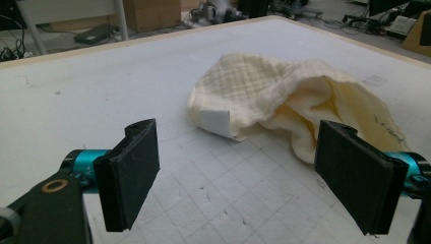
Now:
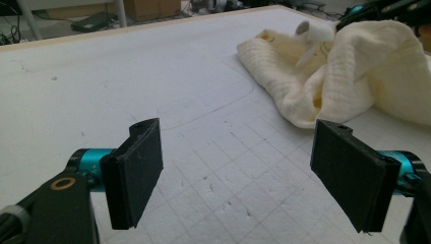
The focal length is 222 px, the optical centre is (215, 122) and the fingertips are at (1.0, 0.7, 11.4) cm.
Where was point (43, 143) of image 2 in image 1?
[46, 156]
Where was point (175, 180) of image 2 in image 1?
[173, 190]
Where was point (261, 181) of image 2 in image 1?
[257, 190]
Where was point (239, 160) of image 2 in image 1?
[235, 169]
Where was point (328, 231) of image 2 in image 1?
[322, 239]
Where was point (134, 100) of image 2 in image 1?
[134, 112]
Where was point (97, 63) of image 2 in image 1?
[98, 77]
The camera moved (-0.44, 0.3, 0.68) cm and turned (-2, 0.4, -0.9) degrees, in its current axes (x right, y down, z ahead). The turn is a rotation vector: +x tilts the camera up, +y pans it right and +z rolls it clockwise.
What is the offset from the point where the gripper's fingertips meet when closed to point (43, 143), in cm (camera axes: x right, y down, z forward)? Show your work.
In image 1: (46, 156)
Lens distortion: small
Corrected for the turn = (46, 156) rotated by (2, -0.4, 0.9) degrees = (44, 146)
Parallax in y = 146 − 143 = 3 px, too small to triangulate
Depth by eye ≈ 17.3 cm
Right of the camera ≈ -13.6 cm
Down from the camera ≈ 1.7 cm
From the fingertips = (right, down, depth) − fingertips = (-13.6, 1.7, 17.3) − (1.0, 0.7, 11.4) = (-14.6, 1.0, 5.9) cm
Between the fingers? no
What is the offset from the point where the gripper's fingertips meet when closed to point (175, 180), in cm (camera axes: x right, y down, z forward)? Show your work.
In image 1: (173, 190)
Lens distortion: small
Corrected for the turn = (173, 190) rotated by (2, -0.4, 0.9) degrees = (171, 181)
Parallax in x = 171 − 175 = -4 px, too small to triangulate
Depth by eye ≈ 15.9 cm
Right of the camera = (x − centre x) × depth ÷ focal length = (175 − 215) × 15.9 ÷ 222 = -2.9 cm
Down from the camera = (y − centre y) × depth ÷ focal length = (180 − 122) × 15.9 ÷ 222 = 4.2 cm
From the fingertips = (right, down, depth) − fingertips = (-2.9, 4.2, 15.9) − (1.0, 0.7, 11.4) = (-3.9, 3.5, 4.5) cm
Between the fingers? no
